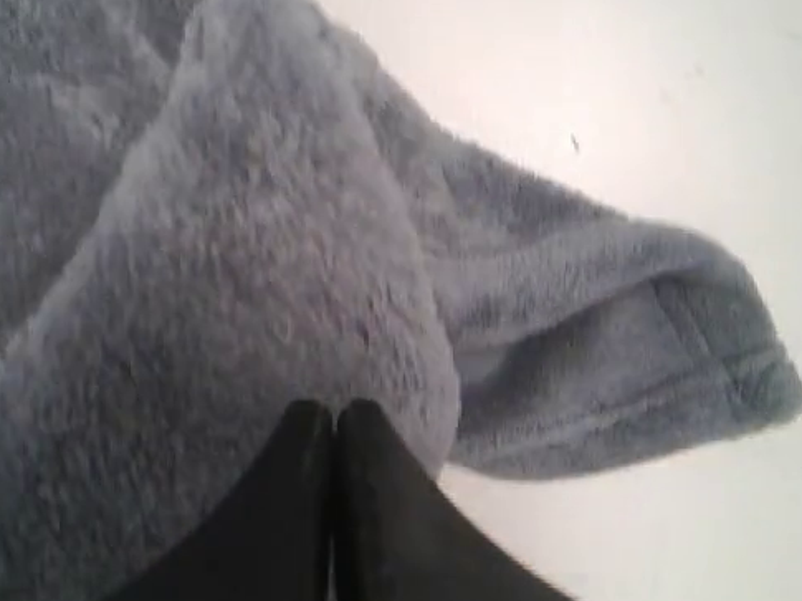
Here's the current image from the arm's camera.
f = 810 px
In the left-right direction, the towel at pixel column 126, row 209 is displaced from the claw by 34 millimetres left.
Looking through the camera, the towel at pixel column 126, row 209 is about 138 millimetres away.
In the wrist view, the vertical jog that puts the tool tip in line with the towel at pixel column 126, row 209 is 36 millimetres up.
